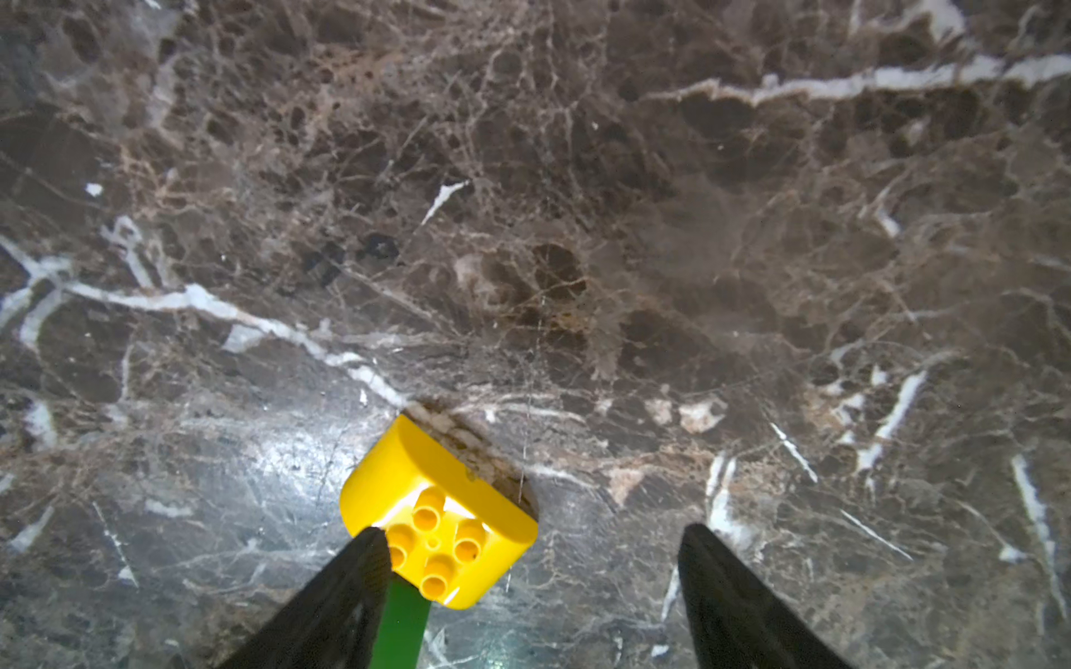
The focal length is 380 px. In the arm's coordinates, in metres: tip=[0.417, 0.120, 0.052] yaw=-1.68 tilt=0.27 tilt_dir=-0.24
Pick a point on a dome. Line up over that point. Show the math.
Dome: at (439, 516)
Spot straight below the gripper: (532, 461)
Error right in the picture ≈ -0.029 m
Error up in the picture ≈ -0.006 m
Picture right, in the arm's axes = (cos(yaw), sin(yaw)) = (cos(-1.68), sin(-1.68)) = (-0.109, -0.994)
Picture up, in the arm's axes = (-sin(yaw), cos(yaw)) = (0.994, -0.109)
Move = error right × picture right + error up × picture up = -0.029 × (-0.109, -0.994) + (-0.006) × (0.994, -0.109) = (-0.003, 0.029) m
New position = tip + move = (0.417, 0.120) + (-0.003, 0.029) = (0.414, 0.149) m
Length of the move = √((-0.003)² + 0.029²) = 0.029 m
Lined up to begin with (within 0.02 m)? 0.029 ≥ 0.02, so no
